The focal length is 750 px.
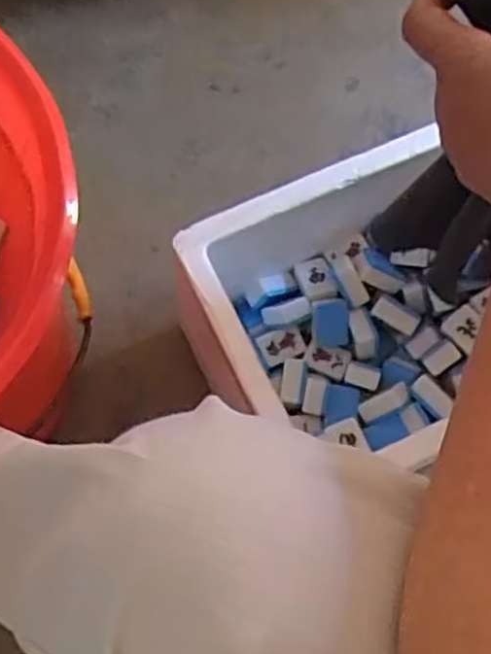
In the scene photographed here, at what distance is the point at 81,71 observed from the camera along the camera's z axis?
830mm

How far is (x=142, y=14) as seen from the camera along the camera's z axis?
2.802ft

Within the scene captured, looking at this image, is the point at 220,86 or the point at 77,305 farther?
the point at 220,86

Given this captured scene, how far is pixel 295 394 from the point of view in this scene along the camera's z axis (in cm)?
66.7

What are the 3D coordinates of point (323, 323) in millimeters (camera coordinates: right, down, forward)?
(69, -4, 677)

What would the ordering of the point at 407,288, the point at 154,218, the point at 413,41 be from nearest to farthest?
the point at 413,41
the point at 407,288
the point at 154,218

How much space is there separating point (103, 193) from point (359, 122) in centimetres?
29.8

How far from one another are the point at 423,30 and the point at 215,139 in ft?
1.672

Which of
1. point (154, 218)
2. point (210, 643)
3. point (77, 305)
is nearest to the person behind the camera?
point (210, 643)

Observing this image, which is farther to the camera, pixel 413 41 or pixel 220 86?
pixel 220 86

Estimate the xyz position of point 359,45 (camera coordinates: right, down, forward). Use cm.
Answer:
(13.7, -34.1, 90.5)

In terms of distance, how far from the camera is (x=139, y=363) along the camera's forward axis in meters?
0.744

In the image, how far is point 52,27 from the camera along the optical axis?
0.841 m

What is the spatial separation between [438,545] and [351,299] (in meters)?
0.433

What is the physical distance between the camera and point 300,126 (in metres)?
0.847

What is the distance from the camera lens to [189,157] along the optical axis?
0.828 metres

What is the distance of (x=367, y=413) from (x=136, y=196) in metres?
0.343

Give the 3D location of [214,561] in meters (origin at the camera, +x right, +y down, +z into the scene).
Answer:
(-0.011, 0.078, 0.252)

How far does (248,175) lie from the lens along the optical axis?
0.841 meters

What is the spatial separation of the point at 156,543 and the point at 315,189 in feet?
1.258

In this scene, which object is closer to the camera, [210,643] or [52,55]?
[210,643]

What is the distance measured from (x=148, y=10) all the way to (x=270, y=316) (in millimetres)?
421

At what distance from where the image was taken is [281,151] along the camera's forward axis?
843mm
